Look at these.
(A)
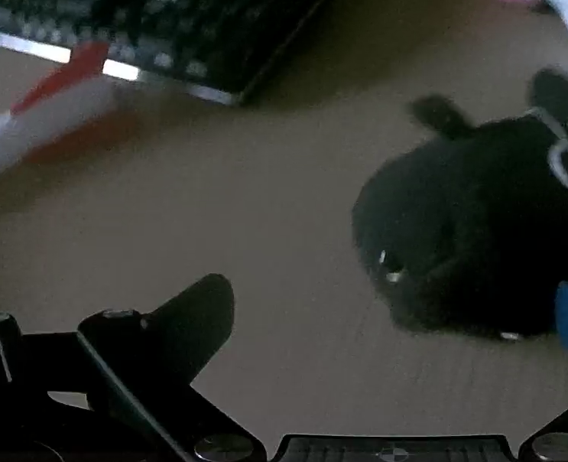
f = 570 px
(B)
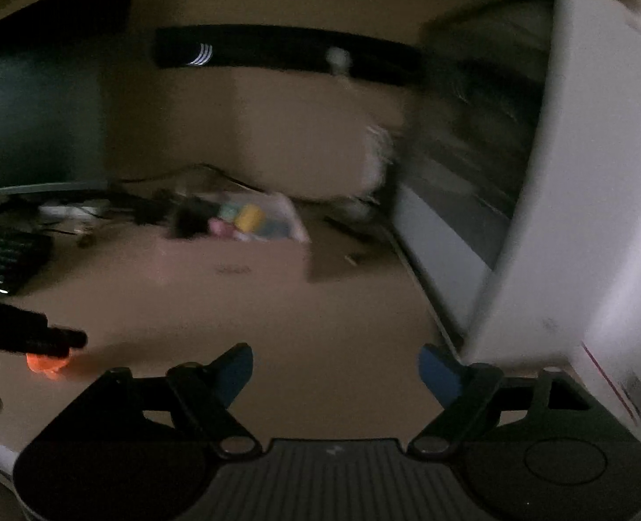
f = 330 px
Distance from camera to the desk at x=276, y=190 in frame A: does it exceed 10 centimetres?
yes
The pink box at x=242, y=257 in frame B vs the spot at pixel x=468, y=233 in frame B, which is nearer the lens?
the spot at pixel x=468, y=233 in frame B
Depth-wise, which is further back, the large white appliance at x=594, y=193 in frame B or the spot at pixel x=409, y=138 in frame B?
the spot at pixel x=409, y=138 in frame B
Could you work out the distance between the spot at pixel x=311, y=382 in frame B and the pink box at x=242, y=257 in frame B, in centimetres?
approx. 16.8 centimetres
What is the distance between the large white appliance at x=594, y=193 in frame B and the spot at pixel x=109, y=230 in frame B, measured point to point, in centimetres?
approx. 71.1 centimetres
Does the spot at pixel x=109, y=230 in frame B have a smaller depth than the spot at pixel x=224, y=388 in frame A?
no
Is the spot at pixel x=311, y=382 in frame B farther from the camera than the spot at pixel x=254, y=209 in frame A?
yes
